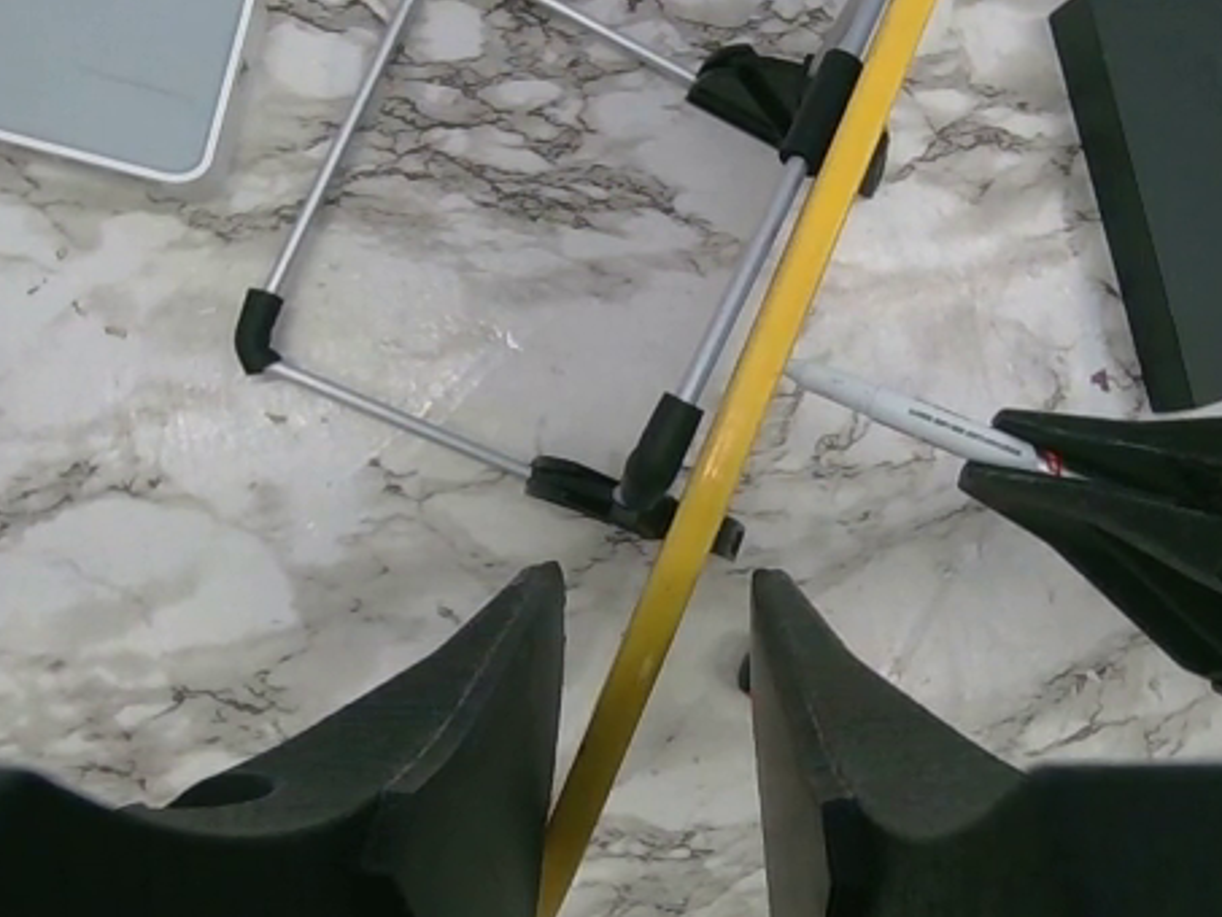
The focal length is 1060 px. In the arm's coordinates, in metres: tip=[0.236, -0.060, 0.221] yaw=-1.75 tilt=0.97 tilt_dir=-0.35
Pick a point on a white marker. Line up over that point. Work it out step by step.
White marker: at (886, 405)
Spot straight below the gripper: (657, 592)
Offset right in the picture ≈ 0.084 m
Offset up in the picture ≈ 0.042 m
Picture right, in the arm's axes = (cos(yaw), sin(yaw)) = (cos(-1.75), sin(-1.75)) = (-0.178, -0.984)
Picture up, in the arm's axes = (-sin(yaw), cos(yaw)) = (0.984, -0.178)
Move = offset right × picture right + offset up × picture up = 0.084 × (-0.178, -0.984) + 0.042 × (0.984, -0.178) = (0.026, -0.090) m
New position = tip + move = (0.236, -0.060) + (0.026, -0.090) = (0.262, -0.150) m
Distance to move = √(0.026² + (-0.090)²) = 0.094 m
Lined up to begin with (within 0.02 m)? 0.094 ≥ 0.02, so no
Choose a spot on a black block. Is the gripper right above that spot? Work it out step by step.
Black block: at (1201, 79)
Spot straight below the gripper: (657, 592)
Offset right in the picture ≈ 0.238 m
Offset up in the picture ≈ 0.173 m
Picture right, in the arm's axes = (cos(yaw), sin(yaw)) = (cos(-1.75), sin(-1.75)) = (-0.178, -0.984)
Picture up, in the arm's axes = (-sin(yaw), cos(yaw)) = (0.984, -0.178)
Move = offset right × picture right + offset up × picture up = 0.238 × (-0.178, -0.984) + 0.173 × (0.984, -0.178) = (0.128, -0.265) m
New position = tip + move = (0.236, -0.060) + (0.128, -0.265) = (0.364, -0.325) m
Distance to move = √(0.128² + (-0.265)²) = 0.294 m
Lined up (within 0.02 m)? 0.294 ≥ 0.02, so no
